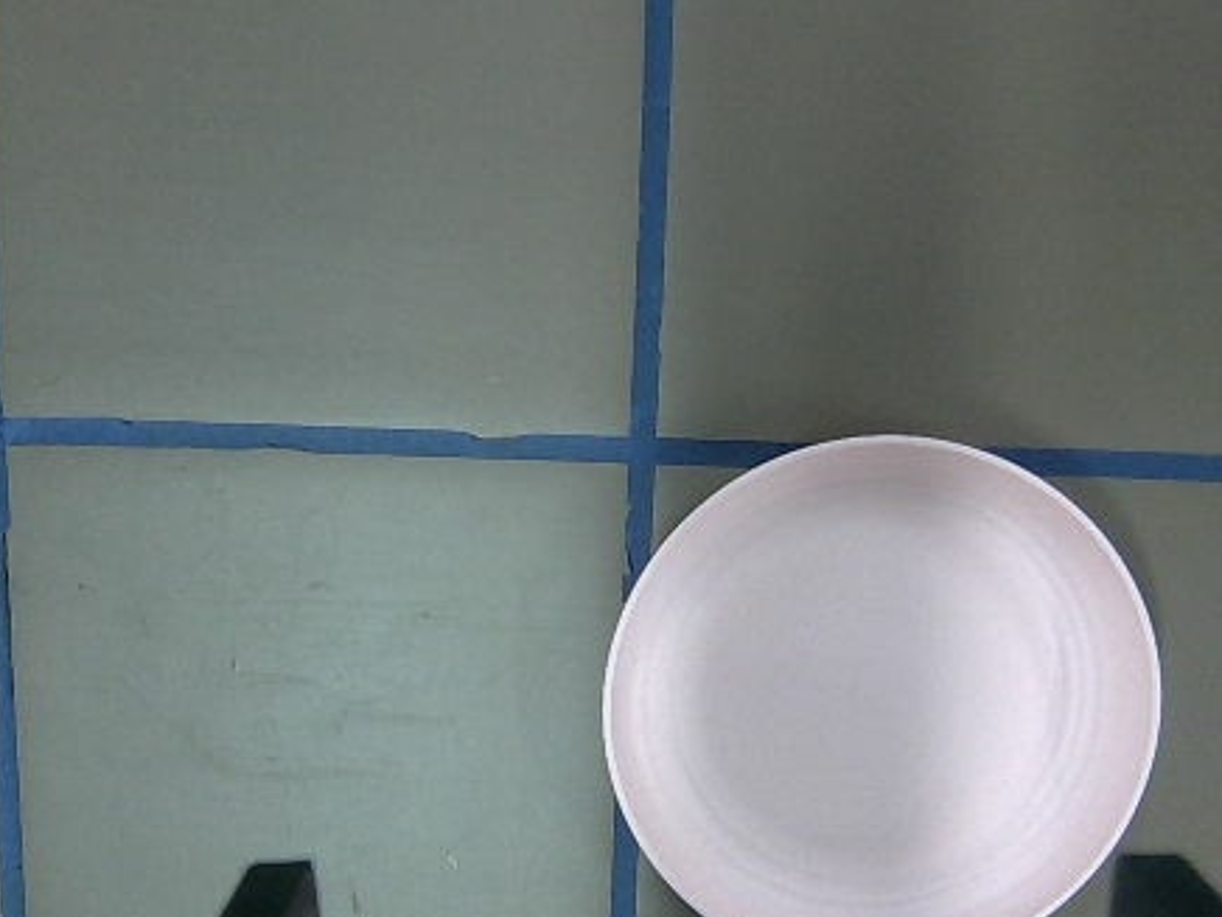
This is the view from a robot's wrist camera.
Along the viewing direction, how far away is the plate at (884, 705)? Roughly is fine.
490 millimetres
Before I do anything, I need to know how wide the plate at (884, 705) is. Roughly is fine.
198 millimetres
